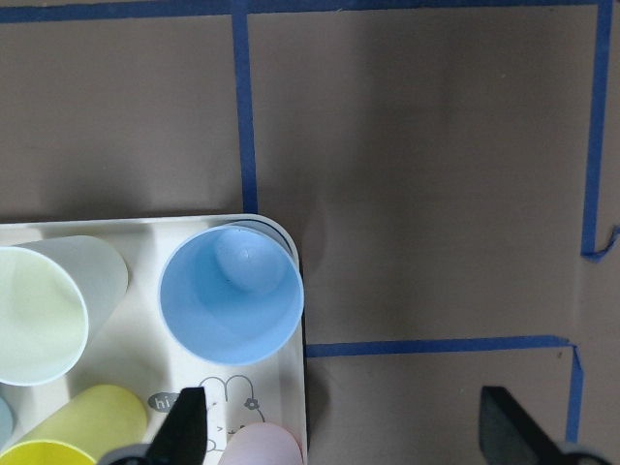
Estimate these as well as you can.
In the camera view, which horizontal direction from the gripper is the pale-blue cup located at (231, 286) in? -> left
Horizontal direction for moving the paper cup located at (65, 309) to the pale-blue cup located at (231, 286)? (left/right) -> right
